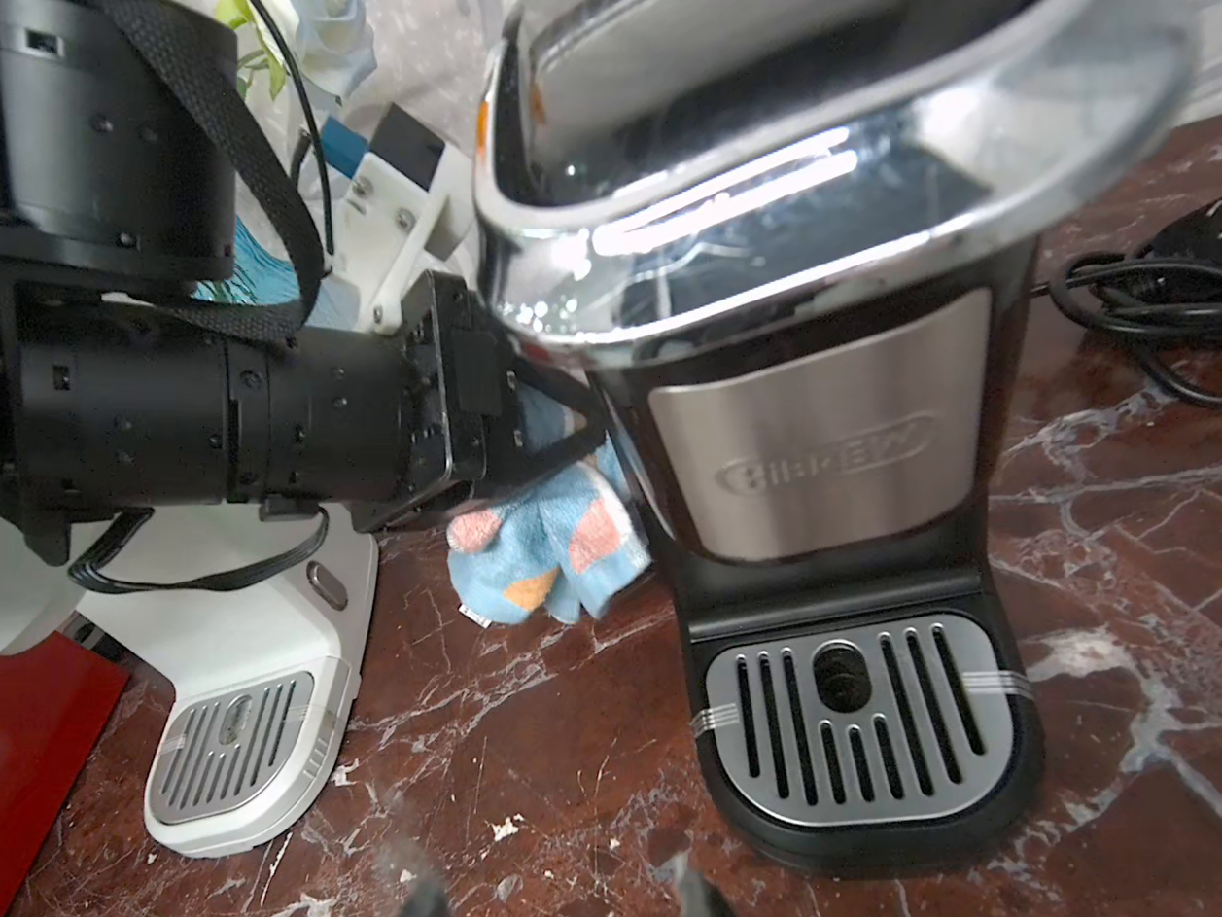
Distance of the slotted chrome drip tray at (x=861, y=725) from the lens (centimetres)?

23.7 cm

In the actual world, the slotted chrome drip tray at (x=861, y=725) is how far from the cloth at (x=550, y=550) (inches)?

5.1 in

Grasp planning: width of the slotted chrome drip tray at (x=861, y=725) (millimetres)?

67 mm

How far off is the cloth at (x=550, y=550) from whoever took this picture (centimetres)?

26.6 cm

